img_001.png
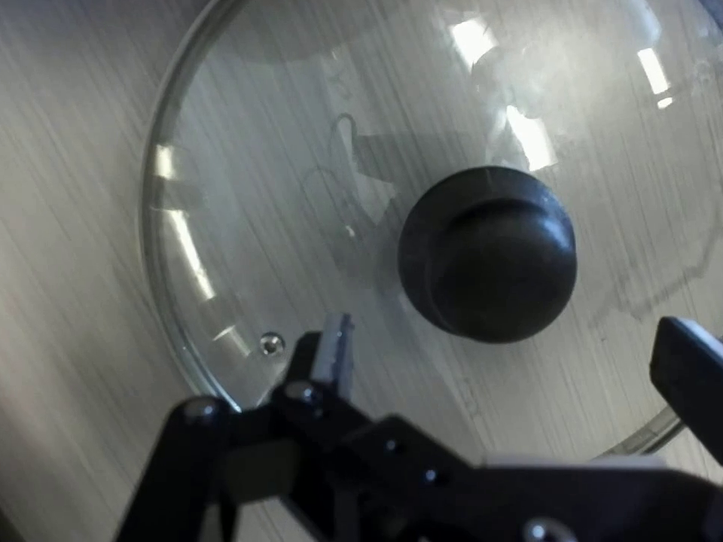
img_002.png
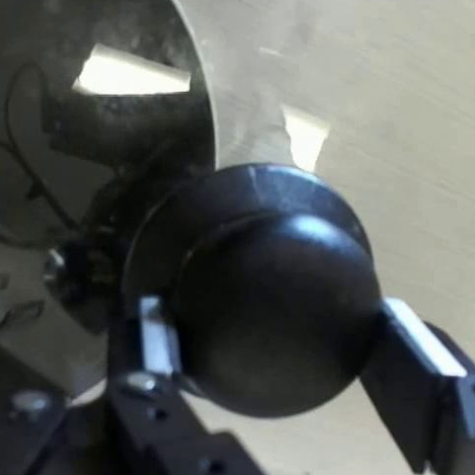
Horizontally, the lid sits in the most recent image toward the left.
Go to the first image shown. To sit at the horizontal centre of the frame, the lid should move left.
